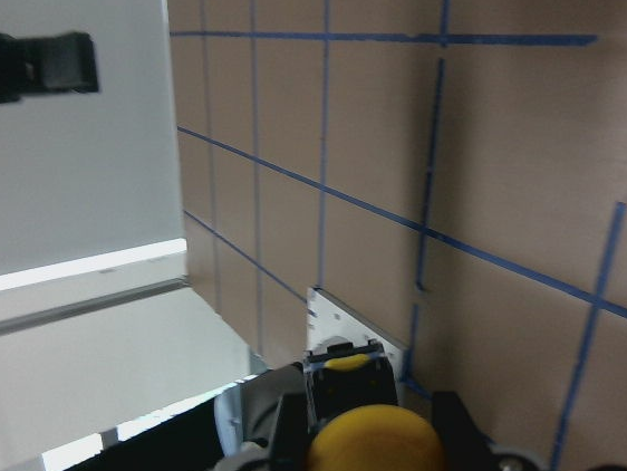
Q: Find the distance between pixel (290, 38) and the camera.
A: 86.0 cm.
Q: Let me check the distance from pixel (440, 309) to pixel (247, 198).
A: 56.7 cm.
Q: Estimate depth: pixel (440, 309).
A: 69.2 cm.
